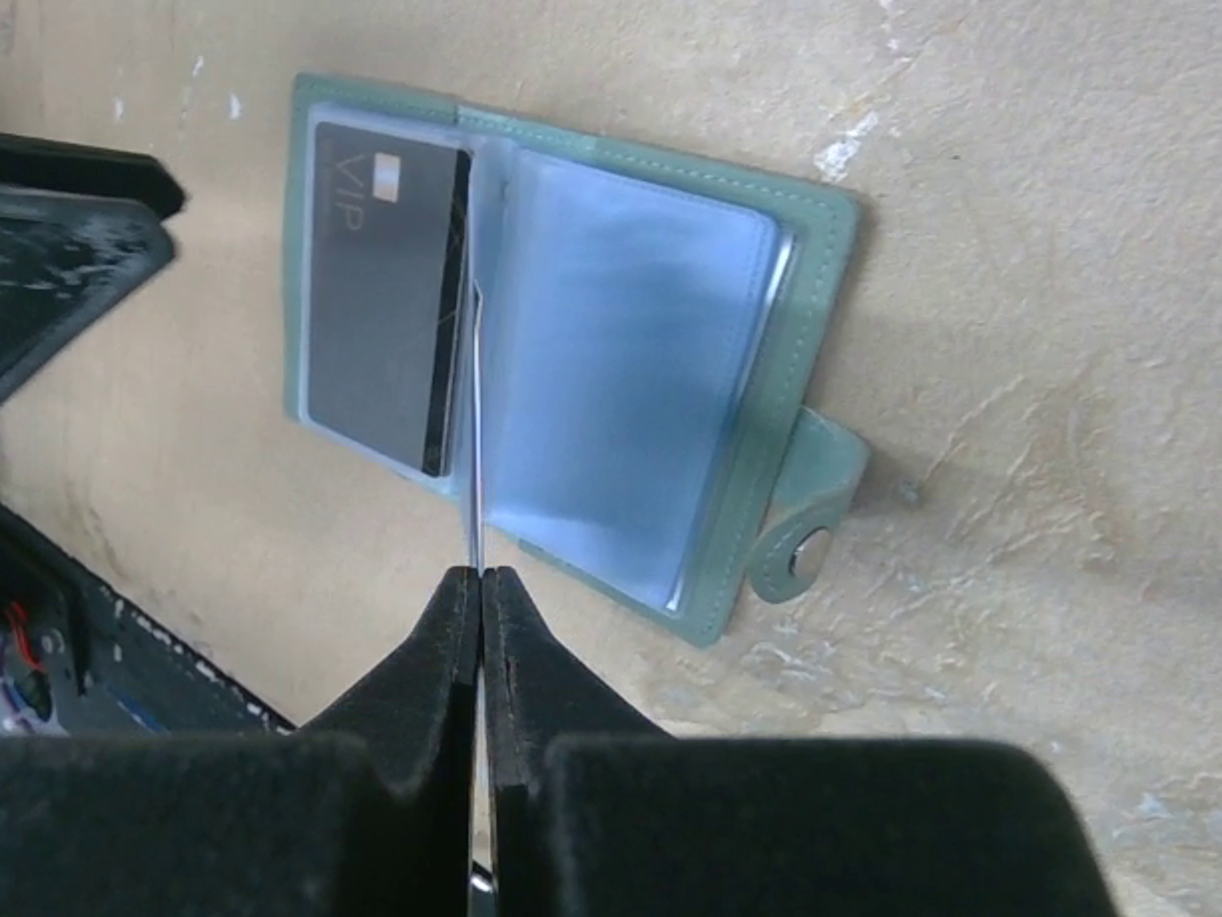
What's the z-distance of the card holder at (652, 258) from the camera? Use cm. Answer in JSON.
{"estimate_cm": 17.9}

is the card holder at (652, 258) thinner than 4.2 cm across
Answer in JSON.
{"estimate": false}

